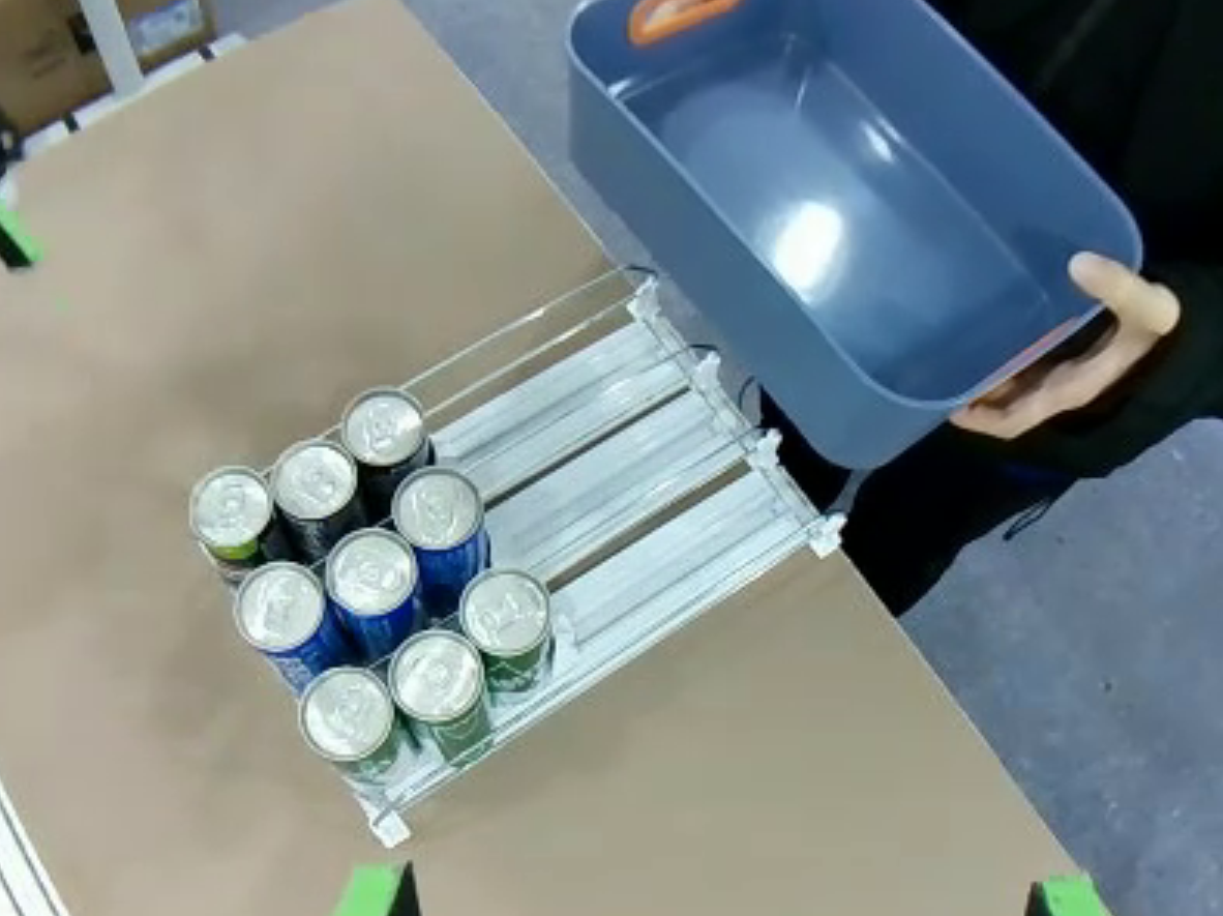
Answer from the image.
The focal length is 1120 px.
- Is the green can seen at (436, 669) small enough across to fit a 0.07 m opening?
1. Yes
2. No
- 1
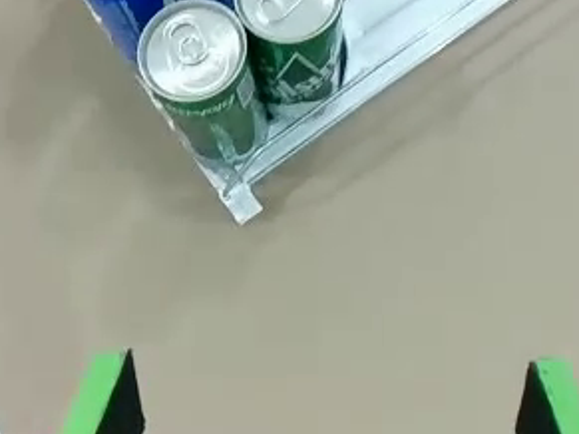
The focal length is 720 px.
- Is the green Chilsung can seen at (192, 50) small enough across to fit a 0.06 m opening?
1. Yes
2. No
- 1
